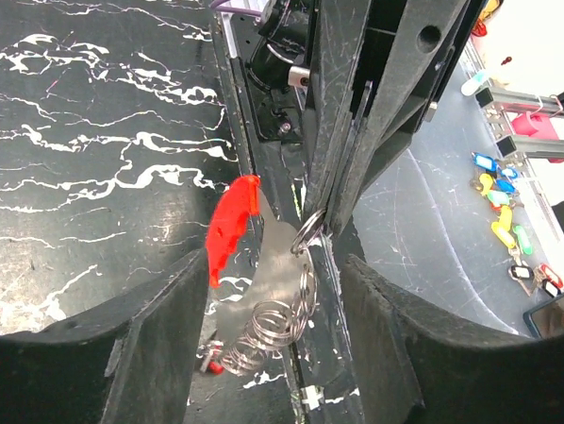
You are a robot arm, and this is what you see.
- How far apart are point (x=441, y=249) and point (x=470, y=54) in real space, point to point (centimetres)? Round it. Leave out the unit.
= 49
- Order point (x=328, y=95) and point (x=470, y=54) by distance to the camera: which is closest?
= point (x=328, y=95)
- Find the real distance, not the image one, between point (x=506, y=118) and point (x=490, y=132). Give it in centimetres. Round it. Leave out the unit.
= 8
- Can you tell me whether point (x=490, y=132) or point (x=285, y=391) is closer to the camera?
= point (x=285, y=391)
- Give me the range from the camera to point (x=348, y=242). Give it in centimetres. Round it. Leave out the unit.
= 45
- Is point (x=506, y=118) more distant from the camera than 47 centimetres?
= Yes.
